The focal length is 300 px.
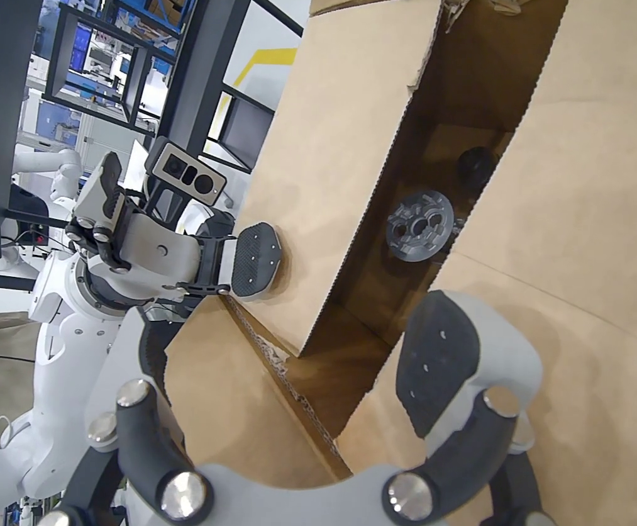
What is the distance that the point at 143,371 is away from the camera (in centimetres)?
8.2

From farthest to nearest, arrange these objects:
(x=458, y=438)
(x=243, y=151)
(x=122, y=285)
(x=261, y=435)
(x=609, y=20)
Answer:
(x=243, y=151), (x=122, y=285), (x=261, y=435), (x=609, y=20), (x=458, y=438)

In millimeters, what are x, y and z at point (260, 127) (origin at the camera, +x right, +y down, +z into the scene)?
(-267, -590, 1372)

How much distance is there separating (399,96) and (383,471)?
0.537 ft

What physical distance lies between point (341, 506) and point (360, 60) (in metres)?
0.209

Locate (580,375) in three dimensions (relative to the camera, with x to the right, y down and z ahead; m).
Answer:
(0.076, 0.033, 0.084)

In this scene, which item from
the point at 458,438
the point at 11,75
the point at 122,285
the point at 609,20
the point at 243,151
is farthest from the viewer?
the point at 243,151

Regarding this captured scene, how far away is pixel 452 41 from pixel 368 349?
23.4 centimetres

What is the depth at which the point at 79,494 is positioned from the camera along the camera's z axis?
6.2 centimetres

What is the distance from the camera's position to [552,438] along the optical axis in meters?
0.086

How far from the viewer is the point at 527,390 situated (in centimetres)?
7.5

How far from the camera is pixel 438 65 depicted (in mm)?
197

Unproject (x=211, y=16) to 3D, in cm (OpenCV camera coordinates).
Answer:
(-23.3, -52.9, 64.6)

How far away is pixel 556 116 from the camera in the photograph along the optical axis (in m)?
0.099

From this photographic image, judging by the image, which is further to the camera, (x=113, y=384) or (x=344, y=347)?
(x=344, y=347)

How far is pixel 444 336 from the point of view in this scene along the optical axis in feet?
0.283

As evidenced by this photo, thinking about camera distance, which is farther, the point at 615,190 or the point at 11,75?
the point at 11,75

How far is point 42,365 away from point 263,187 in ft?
0.919

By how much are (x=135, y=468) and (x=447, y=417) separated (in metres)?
0.071

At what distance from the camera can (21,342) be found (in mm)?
656

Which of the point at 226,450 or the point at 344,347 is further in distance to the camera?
the point at 344,347

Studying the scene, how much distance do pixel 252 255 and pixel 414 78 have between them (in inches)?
6.06

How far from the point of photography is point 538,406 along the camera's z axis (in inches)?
3.58
